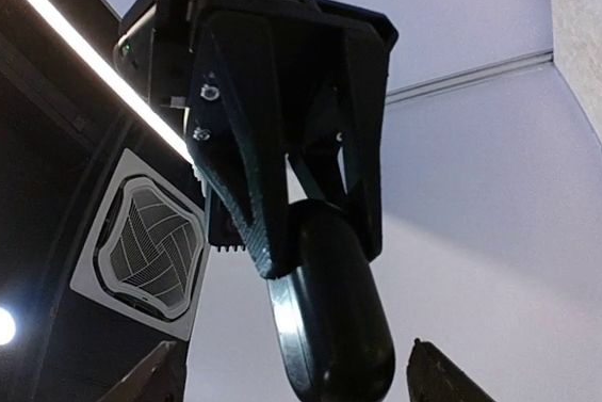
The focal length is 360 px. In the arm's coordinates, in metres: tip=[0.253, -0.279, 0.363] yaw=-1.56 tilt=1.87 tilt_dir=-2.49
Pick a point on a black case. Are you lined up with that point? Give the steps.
Black case: pixel (335, 331)
Going straight down, the gripper lands at: (299, 364)
Gap right in the image ~ -0.010 m (measured parallel to the ground, though from here the point appears right of the landing spot)
Gap up in the image ~ -0.009 m (measured parallel to the ground, though from here the point appears above the landing spot)
Image right, in the arm's axes = (cos(yaw), sin(yaw)) = (cos(-1.56), sin(-1.56)) = (0.011, -1.000)
Image up, in the arm's axes = (-sin(yaw), cos(yaw)) = (1.000, 0.011)
Move = gap right * image right + gap up * image up = -0.010 * (0.011, -1.000) + (-0.009) * (1.000, 0.011) = (-0.009, 0.010) m
New position = tip + move = (0.253, -0.279) + (-0.009, 0.010) = (0.244, -0.269) m
Distance to move = sqrt((-0.009)**2 + 0.010**2) = 0.013 m
Lined up (within 0.02 m)? 0.013 < 0.02, so yes
